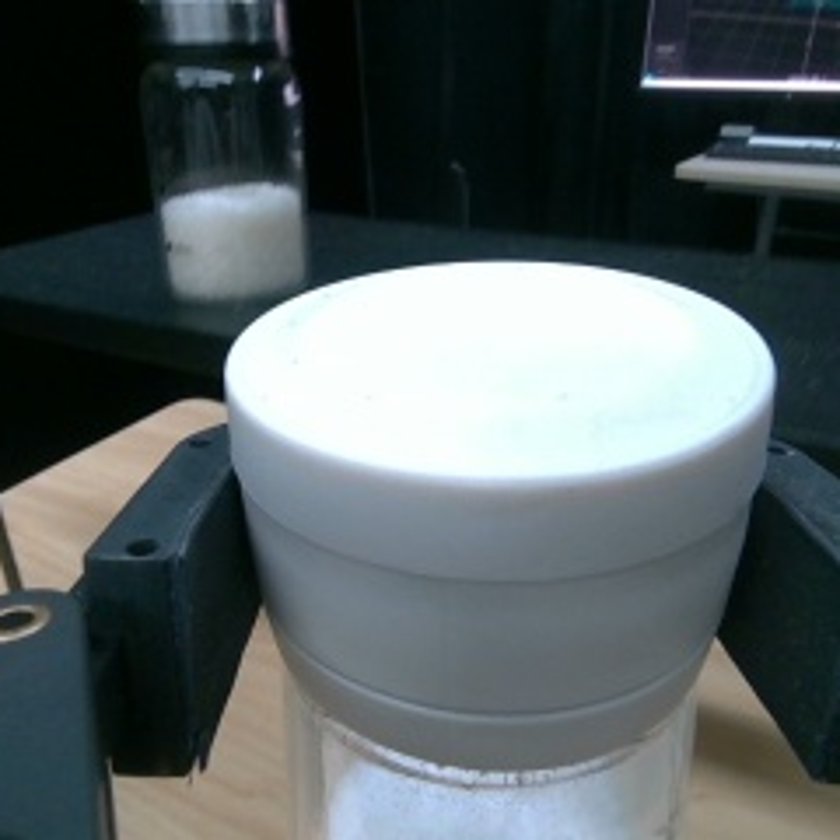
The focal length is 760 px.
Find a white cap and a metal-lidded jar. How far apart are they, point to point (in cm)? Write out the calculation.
White cap: at (495, 456), depth ≈ 6.4 cm
Metal-lidded jar: at (225, 159), depth ≈ 26.0 cm
Offset across the image ≈ 11.7 cm
Depth offset = 26.0 − 6.4 = 19.6 cm
Straight-line distance = √(offset across the image² + depth offset²) = √(11.7² + 19.6²) = 22.8 cm
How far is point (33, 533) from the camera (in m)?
0.42
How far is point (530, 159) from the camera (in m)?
2.15
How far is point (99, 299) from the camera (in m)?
0.28
